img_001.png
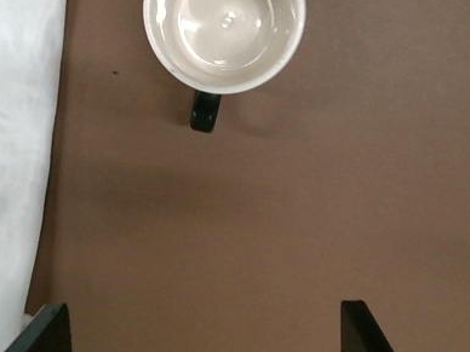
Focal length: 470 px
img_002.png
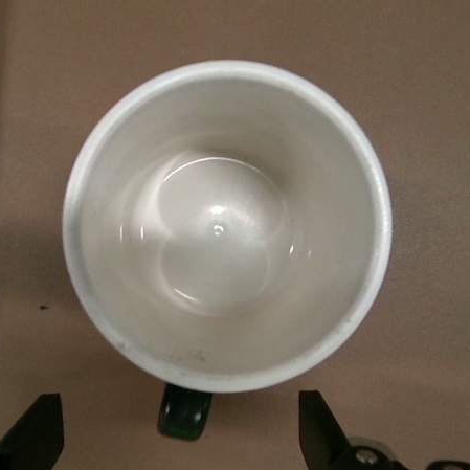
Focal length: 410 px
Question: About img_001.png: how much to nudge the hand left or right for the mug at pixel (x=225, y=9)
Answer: 0.2 in to the right

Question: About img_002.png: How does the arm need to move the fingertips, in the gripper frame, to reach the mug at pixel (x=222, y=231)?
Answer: 0.7 in to the right, 2.6 in up, 1.6 in forward

